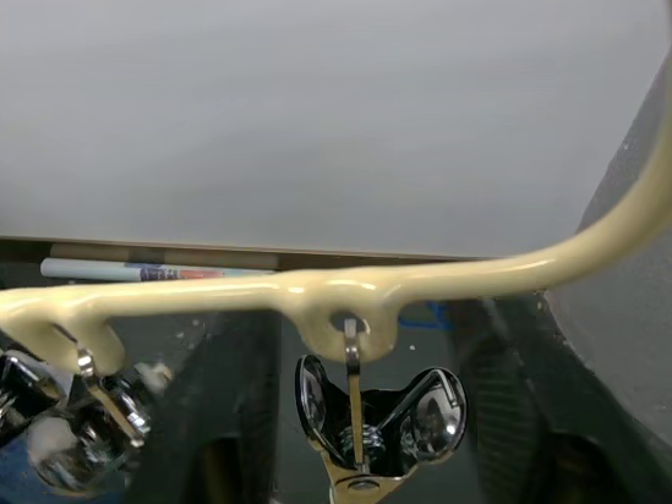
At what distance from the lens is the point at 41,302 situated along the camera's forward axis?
0.084 meters

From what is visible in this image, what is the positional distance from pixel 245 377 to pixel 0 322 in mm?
52

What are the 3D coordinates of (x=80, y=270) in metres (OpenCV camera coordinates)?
(-0.606, 0.046, 1.112)

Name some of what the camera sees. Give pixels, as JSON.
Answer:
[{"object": "bare metal clip", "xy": [381, 427]}]

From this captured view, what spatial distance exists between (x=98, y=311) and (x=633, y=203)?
91 mm

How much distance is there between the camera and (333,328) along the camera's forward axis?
0.289 feet

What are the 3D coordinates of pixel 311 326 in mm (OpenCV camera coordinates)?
(-4, 13, 82)

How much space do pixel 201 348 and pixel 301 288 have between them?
0.061 ft

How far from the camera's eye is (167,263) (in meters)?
1.107

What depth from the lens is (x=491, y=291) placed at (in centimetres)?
7.6

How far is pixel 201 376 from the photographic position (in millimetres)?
67

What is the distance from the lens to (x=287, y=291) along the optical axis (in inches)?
3.13

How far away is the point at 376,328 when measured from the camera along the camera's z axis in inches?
3.23

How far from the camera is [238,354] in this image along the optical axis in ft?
0.229

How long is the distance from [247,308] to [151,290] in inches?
0.72
